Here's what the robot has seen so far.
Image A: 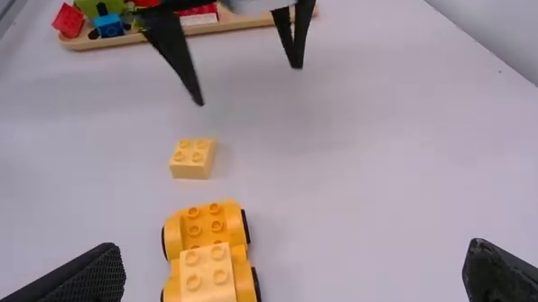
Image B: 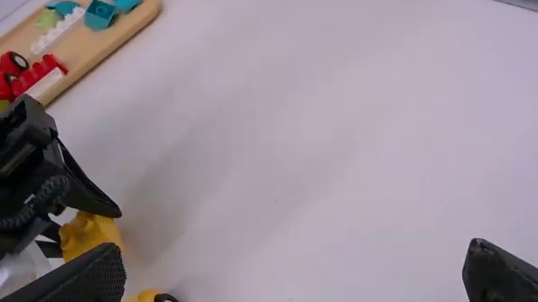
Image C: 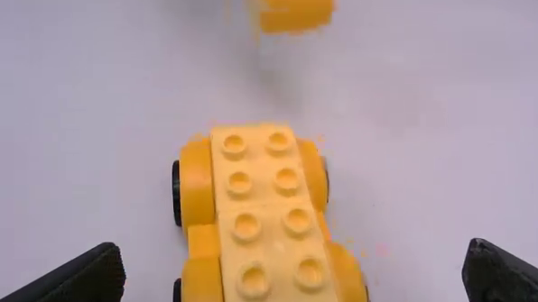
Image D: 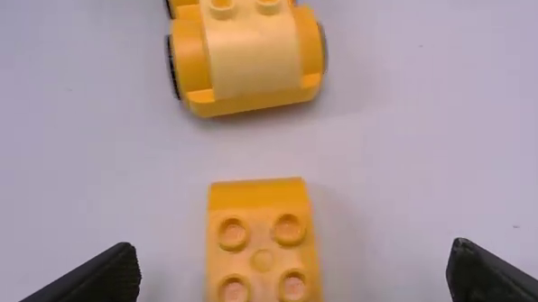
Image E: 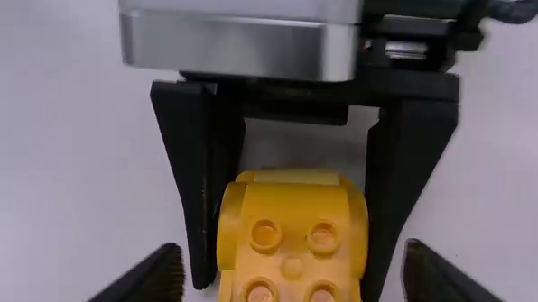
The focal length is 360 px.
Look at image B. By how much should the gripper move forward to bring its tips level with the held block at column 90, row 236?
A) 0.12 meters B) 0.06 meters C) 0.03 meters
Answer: A)
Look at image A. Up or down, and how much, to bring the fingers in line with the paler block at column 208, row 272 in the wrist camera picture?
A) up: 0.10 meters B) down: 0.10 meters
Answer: B)
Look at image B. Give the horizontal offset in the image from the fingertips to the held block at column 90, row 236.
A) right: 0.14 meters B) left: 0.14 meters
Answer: B)
